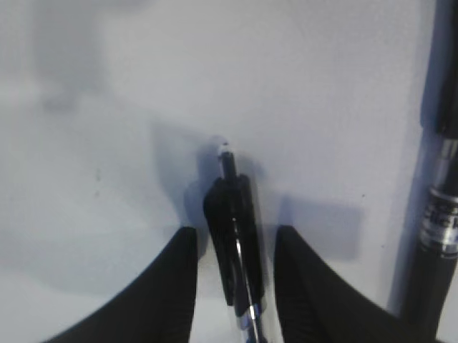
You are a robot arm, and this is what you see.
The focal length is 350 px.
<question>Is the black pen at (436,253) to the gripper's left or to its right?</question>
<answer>Right.</answer>
